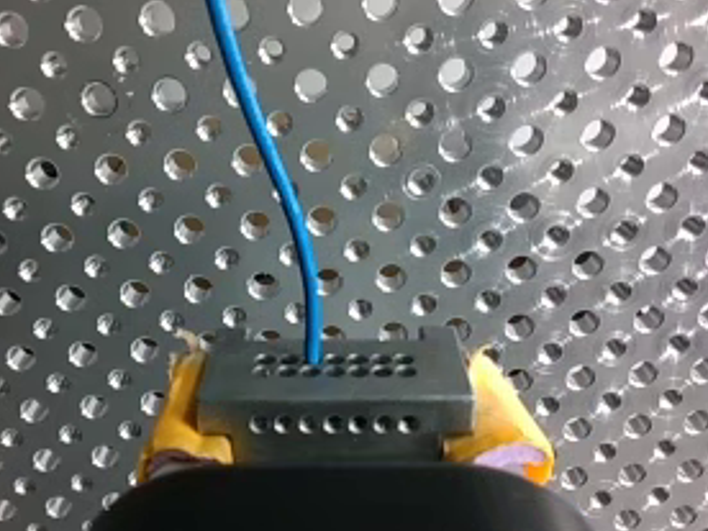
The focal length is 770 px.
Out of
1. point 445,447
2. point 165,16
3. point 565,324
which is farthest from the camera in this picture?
point 565,324

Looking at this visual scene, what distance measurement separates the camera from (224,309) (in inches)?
9.55

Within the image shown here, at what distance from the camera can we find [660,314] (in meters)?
0.251

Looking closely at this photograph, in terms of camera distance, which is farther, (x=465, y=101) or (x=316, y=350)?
(x=465, y=101)

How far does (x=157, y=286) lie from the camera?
23.9cm

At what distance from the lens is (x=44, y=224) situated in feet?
0.753

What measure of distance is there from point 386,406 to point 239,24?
0.133m

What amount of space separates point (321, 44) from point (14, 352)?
14.0 centimetres

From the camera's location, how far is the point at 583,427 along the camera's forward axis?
0.881 feet

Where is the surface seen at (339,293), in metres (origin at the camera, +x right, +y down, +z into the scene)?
(-0.004, 0.009, 0.242)

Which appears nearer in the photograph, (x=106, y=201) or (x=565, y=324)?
(x=106, y=201)

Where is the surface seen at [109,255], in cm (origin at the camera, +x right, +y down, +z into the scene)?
(-7.5, -0.3, 23.4)

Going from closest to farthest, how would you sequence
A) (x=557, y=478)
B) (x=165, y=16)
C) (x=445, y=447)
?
1. (x=445, y=447)
2. (x=165, y=16)
3. (x=557, y=478)

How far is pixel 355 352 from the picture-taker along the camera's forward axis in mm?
126

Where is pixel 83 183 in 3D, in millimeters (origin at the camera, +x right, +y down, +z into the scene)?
(-80, -24, 225)

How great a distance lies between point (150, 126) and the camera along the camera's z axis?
0.222 meters

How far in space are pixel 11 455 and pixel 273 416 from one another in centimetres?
18.3

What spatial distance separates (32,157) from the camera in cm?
22.2

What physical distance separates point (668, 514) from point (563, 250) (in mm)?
113

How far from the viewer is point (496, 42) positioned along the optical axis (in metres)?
0.216

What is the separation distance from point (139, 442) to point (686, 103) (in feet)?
0.659

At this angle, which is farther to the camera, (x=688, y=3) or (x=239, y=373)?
(x=688, y=3)

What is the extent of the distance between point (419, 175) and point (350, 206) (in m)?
0.023
